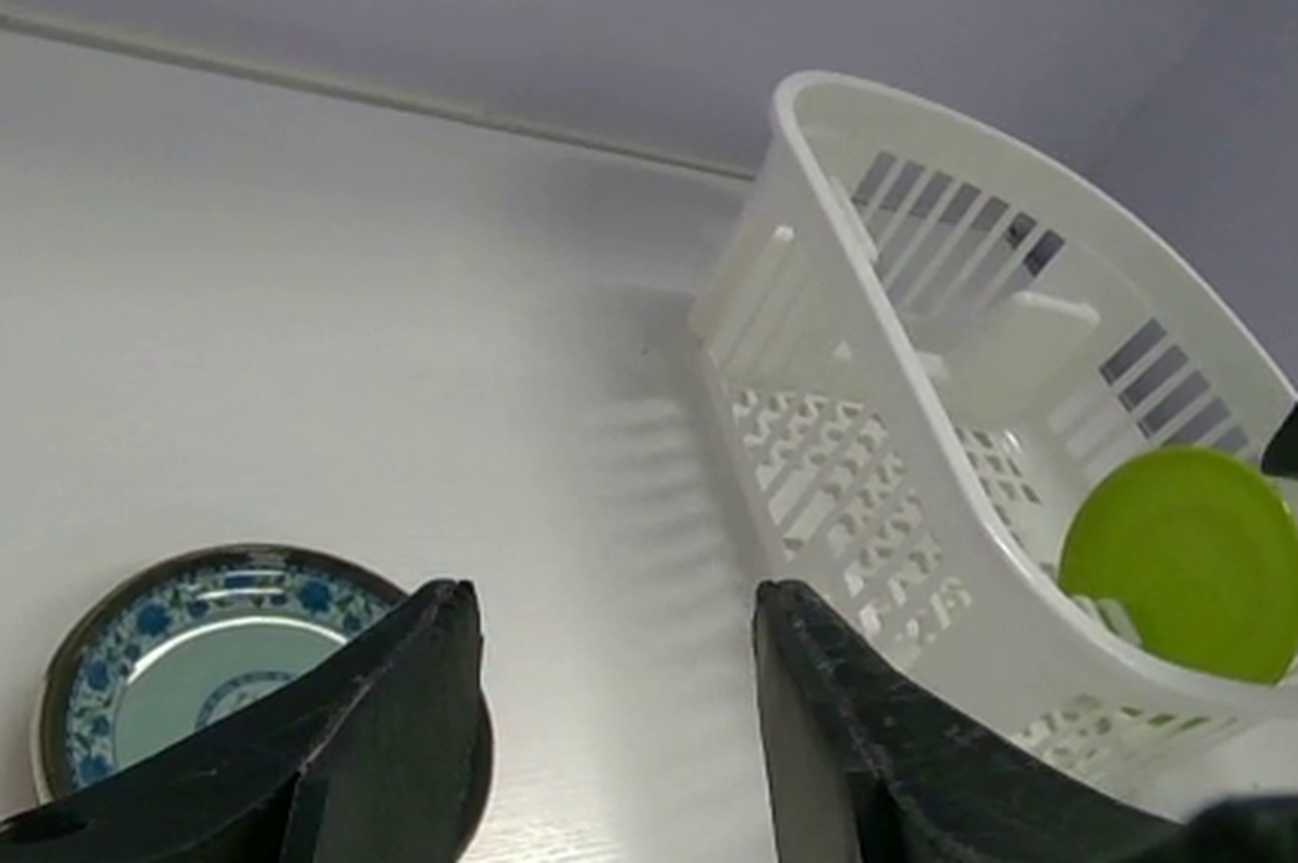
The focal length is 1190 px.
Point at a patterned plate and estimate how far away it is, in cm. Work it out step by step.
Location: (214, 627)
Opposite edges: (40, 718), (343, 562)
Size in pixels = √((343 - 40)² + (718 - 562)²) = 341 px
True size ≈ 11.9 cm
Distance = focal length · true size / size in pixels = 1190 · 11.9 / 341 = 41.5 cm
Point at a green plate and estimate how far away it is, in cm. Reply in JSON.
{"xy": [1187, 536], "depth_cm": 61.9}
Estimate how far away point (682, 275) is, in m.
0.757
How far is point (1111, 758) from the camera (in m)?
0.487
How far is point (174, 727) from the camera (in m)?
0.400
